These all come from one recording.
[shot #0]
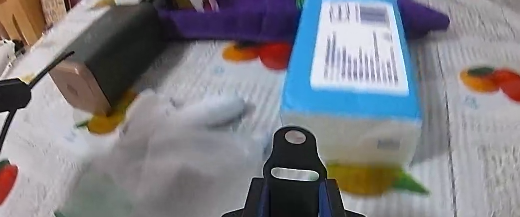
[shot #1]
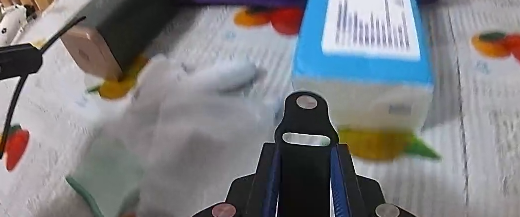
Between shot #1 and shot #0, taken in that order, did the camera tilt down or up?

Up.

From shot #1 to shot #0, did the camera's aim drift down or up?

Up.

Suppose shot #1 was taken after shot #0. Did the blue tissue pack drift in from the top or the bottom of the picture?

The bottom.

